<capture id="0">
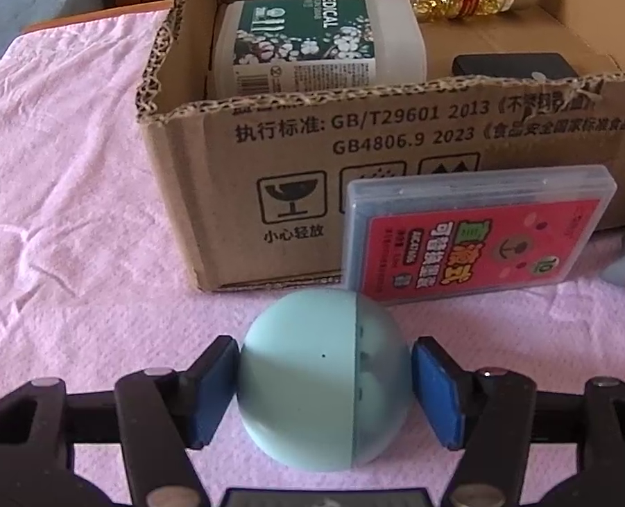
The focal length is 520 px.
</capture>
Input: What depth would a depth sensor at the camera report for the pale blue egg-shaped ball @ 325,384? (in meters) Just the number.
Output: 0.130
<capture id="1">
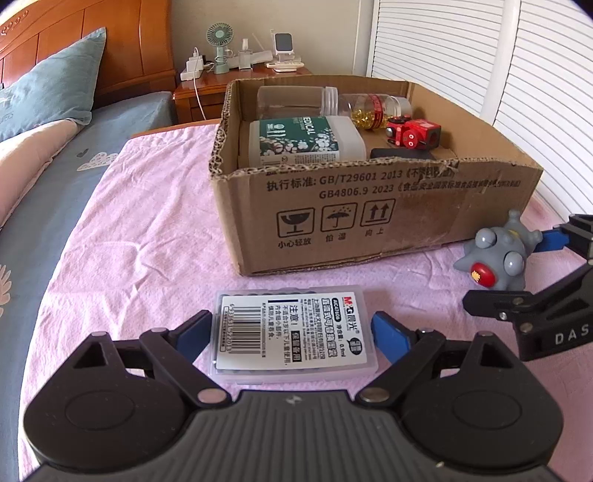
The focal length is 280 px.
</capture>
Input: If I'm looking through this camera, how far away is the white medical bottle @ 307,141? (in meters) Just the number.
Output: 0.184
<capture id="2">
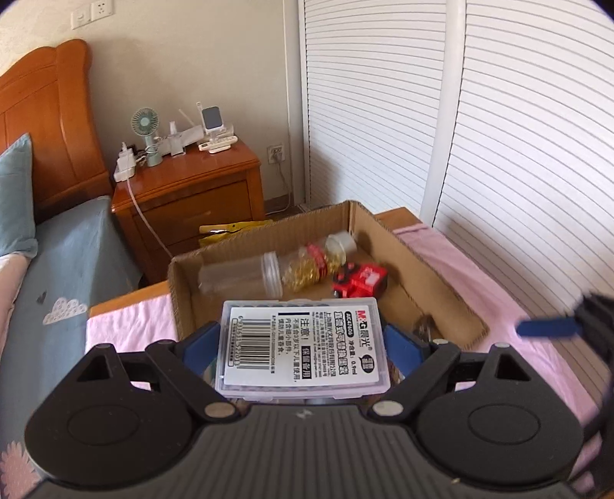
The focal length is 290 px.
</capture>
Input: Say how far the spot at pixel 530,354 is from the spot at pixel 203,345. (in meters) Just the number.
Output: 0.362
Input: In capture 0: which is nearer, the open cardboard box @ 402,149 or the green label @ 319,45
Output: open cardboard box
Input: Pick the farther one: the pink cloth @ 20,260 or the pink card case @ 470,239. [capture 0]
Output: pink cloth
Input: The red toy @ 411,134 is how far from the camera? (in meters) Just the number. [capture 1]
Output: 0.250
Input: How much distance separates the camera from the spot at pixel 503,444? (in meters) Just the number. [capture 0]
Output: 0.075
